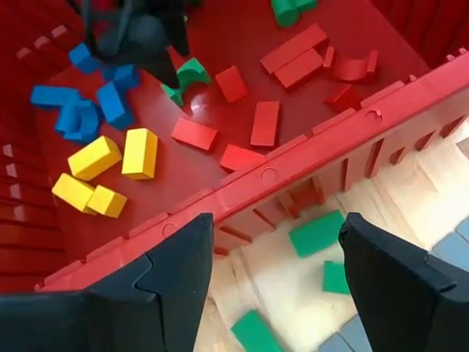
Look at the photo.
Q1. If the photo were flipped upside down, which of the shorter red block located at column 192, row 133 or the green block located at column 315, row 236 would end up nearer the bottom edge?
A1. The shorter red block

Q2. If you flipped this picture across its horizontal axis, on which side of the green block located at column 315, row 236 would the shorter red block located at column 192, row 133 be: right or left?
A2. Left

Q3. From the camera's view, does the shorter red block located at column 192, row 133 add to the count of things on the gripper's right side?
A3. No

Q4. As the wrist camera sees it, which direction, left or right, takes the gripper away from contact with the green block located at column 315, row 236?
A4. Left

